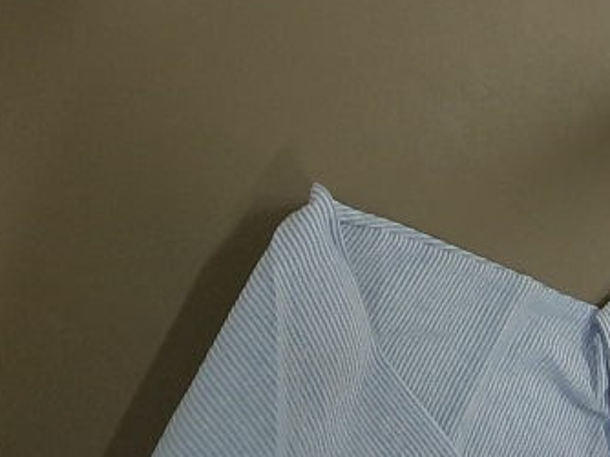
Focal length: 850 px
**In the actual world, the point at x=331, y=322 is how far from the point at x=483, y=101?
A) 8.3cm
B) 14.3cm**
B

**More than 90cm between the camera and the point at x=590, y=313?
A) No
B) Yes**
A

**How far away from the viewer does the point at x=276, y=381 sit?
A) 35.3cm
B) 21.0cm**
A

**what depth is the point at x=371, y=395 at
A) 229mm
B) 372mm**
B

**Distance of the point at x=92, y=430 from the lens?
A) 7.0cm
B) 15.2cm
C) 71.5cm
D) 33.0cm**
D

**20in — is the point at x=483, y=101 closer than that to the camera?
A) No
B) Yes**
B

